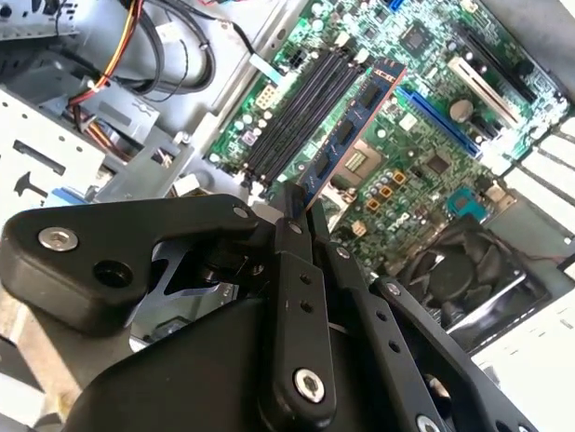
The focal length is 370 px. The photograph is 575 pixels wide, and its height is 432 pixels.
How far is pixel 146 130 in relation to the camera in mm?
299

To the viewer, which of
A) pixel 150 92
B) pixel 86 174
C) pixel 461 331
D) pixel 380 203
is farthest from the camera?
pixel 380 203

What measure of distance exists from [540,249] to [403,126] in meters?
0.151

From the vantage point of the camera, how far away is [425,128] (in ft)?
1.124

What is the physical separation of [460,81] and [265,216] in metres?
0.278

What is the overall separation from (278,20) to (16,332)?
0.309 meters

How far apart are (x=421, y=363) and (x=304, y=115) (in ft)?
0.874

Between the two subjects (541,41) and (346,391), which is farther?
(541,41)

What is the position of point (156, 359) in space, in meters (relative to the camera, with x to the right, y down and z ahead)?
(-0.022, 0.024, 0.062)

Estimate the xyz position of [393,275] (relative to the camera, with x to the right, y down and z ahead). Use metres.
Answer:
(0.111, 0.062, 0.386)

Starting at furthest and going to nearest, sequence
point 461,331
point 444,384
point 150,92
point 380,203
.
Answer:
point 380,203
point 150,92
point 461,331
point 444,384

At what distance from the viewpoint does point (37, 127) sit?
19.4cm

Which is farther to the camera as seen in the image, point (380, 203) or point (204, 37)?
point (380, 203)

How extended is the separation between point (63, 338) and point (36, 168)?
0.600ft

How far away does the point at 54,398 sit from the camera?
0.200 feet

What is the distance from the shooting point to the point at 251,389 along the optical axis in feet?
0.214

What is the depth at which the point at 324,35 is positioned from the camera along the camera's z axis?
30.4 centimetres

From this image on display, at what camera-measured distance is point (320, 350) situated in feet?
0.234

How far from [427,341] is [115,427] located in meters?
0.078

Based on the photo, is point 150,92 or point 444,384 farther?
point 150,92

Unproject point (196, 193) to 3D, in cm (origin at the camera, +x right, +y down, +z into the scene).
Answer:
(-9.2, -2.3, 37.2)

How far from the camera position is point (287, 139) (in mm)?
341

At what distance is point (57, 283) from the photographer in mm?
62
